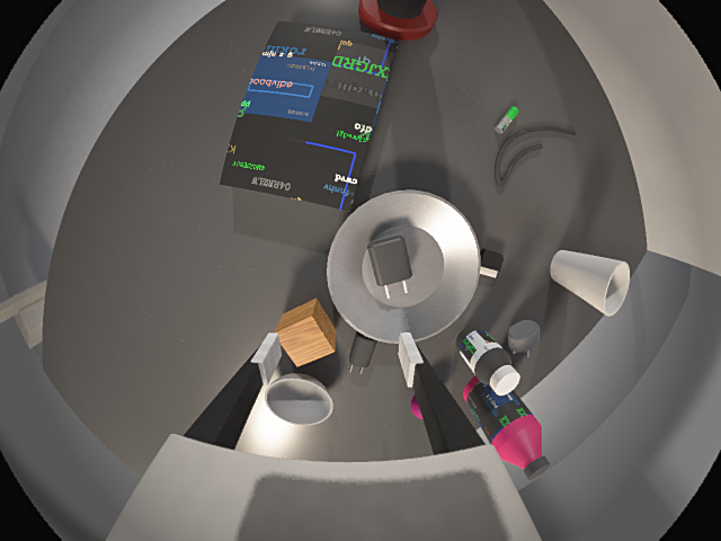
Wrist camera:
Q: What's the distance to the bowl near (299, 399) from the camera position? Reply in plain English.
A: The depth of the bowl near (299, 399) is 29.7 centimetres.
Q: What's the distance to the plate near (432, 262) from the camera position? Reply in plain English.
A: The depth of the plate near (432, 262) is 25.8 centimetres.
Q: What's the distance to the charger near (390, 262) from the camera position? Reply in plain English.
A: The depth of the charger near (390, 262) is 23.4 centimetres.
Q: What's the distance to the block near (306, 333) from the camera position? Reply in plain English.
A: The depth of the block near (306, 333) is 22.6 centimetres.
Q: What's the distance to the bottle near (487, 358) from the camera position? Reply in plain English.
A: The depth of the bottle near (487, 358) is 22.5 centimetres.
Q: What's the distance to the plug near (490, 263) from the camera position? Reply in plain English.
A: The depth of the plug near (490, 263) is 25.6 centimetres.
